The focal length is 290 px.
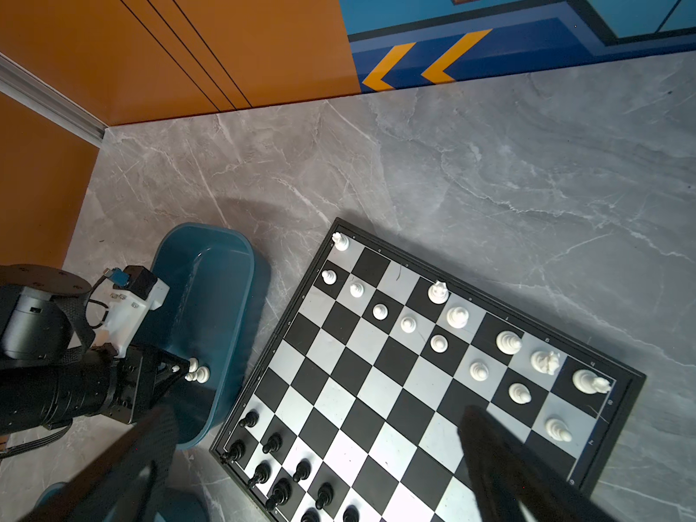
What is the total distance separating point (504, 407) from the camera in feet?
0.964

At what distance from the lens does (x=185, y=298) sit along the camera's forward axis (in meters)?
0.427

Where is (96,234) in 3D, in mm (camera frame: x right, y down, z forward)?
(-488, -47, 516)

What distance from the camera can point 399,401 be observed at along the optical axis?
315mm

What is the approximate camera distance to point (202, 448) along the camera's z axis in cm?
37.5

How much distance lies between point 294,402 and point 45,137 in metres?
0.699

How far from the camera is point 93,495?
0.058 metres

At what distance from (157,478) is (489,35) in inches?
18.31

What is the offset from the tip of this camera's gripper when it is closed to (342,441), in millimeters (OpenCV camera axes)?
(4, 132, 223)

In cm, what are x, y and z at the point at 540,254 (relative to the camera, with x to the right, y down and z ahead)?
(20.1, -0.7, 33.5)

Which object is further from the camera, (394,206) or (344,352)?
(394,206)

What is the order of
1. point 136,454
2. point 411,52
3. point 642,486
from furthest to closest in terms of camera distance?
point 411,52 > point 642,486 > point 136,454

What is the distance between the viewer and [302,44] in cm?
38.1

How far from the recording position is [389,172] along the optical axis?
39.7cm

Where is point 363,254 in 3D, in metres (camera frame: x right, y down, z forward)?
(0.017, -0.008, 0.359)

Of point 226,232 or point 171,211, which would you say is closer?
point 226,232

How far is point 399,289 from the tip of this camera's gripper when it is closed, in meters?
0.254

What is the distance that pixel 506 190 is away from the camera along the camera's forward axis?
0.357m

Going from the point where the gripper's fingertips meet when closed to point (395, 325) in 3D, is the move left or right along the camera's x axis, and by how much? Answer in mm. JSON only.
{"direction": "right", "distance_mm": 61}

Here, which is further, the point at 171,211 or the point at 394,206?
the point at 171,211

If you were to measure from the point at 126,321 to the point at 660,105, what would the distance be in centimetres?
60.2

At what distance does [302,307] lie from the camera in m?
0.361

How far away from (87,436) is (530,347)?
619mm

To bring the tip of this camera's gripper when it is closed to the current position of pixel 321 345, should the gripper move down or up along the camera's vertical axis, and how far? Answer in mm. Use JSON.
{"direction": "down", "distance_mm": 45}

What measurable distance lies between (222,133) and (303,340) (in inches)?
14.53

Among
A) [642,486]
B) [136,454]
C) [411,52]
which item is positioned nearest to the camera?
[136,454]

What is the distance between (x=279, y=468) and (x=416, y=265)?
263 mm
